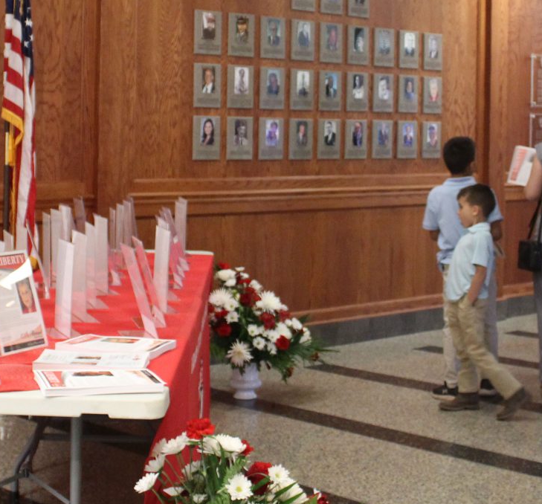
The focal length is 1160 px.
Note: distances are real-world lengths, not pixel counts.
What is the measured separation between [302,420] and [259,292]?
812mm

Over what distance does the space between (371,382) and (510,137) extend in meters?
3.47

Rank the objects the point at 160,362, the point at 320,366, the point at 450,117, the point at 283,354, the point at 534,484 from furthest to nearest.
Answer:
the point at 450,117 > the point at 320,366 > the point at 283,354 > the point at 534,484 > the point at 160,362

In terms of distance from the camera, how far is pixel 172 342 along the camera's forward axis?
3.62 meters

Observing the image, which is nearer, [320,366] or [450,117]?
[320,366]

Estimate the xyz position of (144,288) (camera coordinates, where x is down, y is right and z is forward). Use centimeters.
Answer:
(12, -43, 397)

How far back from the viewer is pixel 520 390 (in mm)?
5797

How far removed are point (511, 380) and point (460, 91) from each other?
3.82 m

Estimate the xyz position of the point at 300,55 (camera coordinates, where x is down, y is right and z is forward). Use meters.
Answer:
(-1.34, 0.20, 7.83)

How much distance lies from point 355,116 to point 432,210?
2.14 metres

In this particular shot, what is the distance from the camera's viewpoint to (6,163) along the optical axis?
5.72 metres

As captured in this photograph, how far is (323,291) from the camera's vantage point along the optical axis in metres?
8.12

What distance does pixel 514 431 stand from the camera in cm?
572

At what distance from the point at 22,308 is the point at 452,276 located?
288 centimetres

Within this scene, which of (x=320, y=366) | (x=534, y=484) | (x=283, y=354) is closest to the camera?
(x=534, y=484)

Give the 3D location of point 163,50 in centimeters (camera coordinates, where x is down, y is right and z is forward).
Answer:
(-123, -65, 704)

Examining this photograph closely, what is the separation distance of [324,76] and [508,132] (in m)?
2.19

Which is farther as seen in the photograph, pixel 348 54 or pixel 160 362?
pixel 348 54

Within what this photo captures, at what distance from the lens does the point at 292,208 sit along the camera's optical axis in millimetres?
7826

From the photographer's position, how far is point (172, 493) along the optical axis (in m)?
3.01

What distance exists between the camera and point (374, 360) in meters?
7.61

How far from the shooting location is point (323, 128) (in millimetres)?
8033

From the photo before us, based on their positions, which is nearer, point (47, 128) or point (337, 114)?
point (47, 128)
